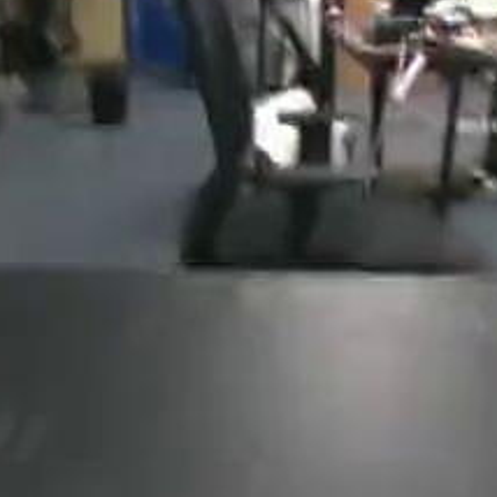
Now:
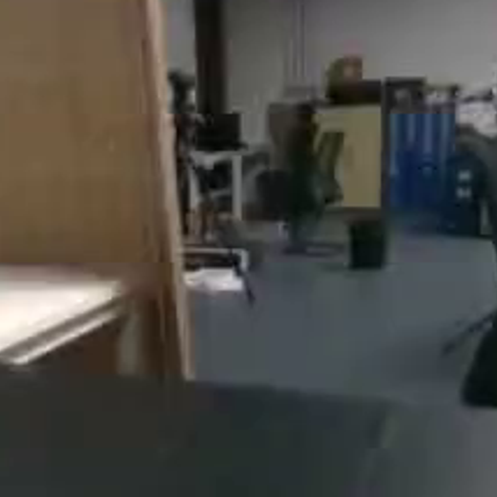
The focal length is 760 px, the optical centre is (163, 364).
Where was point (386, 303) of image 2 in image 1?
[127, 160]
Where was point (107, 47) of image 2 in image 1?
out of view
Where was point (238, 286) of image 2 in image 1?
out of view
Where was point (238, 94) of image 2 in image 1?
out of view
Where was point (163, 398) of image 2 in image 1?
out of view
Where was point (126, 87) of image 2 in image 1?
out of view
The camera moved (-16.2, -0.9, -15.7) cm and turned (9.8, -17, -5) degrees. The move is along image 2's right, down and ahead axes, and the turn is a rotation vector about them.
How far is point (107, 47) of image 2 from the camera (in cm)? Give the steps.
Match in image 1: out of view, so can't triangulate
Depth ~ 155.8 cm
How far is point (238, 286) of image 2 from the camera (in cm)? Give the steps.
Match in image 1: out of view, so can't triangulate
Depth ~ 480.5 cm
